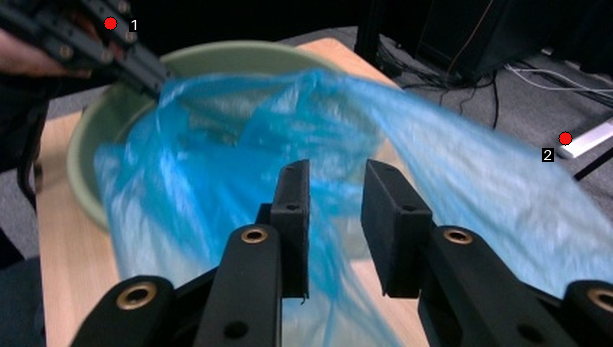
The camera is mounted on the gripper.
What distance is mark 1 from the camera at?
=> 0.213 m.
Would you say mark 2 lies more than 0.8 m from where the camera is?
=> Yep.
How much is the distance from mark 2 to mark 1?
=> 1.747 m.
